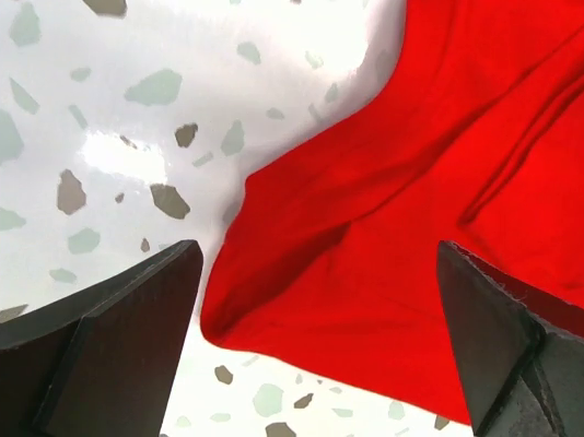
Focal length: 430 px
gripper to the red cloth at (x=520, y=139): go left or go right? Right.
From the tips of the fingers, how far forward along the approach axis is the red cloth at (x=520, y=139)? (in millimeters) 87 millimeters.
